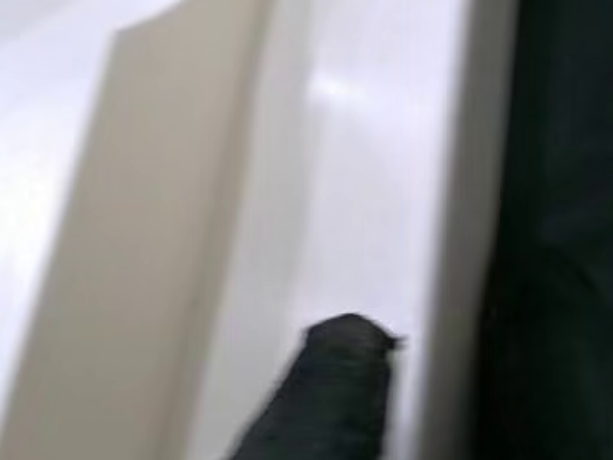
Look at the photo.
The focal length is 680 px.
Q1. What's the camera depth reading for the spot at pixel (269,327)?
A. 0.136 meters B. 0.078 meters
A1. A

Q2. Need depth of the spot at pixel (428,334) from the camera.
A. 0.091 meters B. 0.054 meters
A2. A

Q3. ok so the spot at pixel (490,285) and the spot at pixel (192,332), which one is further away from the camera in this shot
A. the spot at pixel (192,332) B. the spot at pixel (490,285)
A3. A

